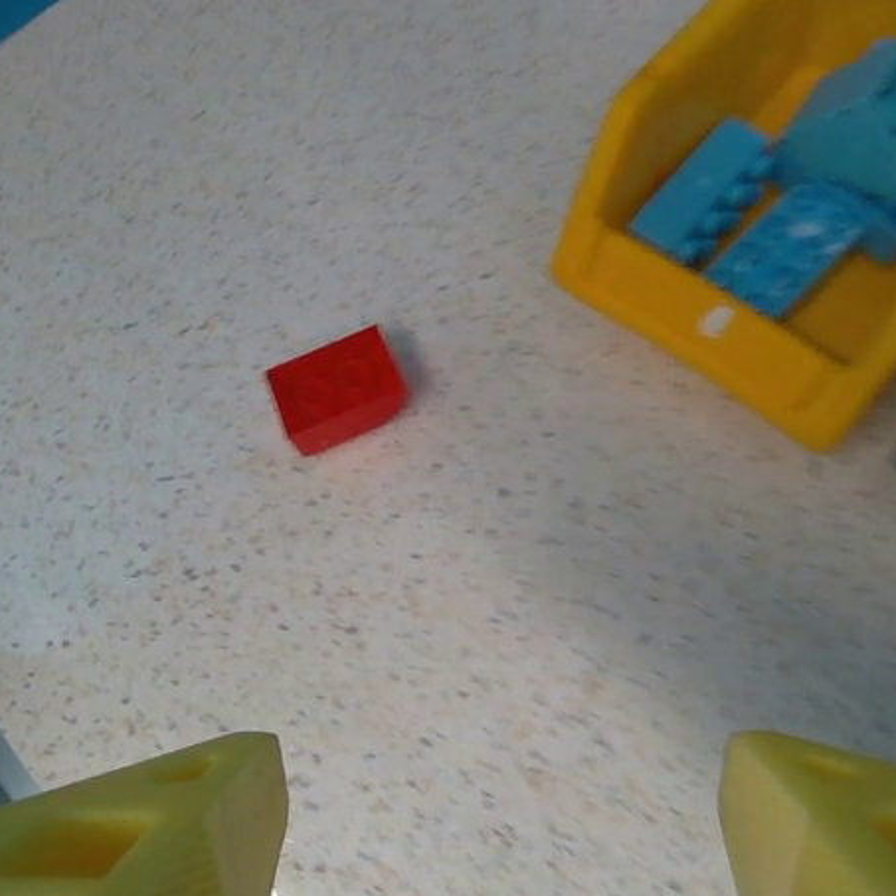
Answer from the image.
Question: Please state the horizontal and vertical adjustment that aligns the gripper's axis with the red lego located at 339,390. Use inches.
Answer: left 2.3 inches; down 1.0 inches

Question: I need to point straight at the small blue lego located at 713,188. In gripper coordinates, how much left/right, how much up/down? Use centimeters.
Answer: right 8.1 centimeters; up 4.3 centimeters

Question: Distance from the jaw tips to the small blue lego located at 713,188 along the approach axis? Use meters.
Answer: 0.238 meters

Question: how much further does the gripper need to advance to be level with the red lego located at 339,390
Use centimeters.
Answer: 20.5 centimeters

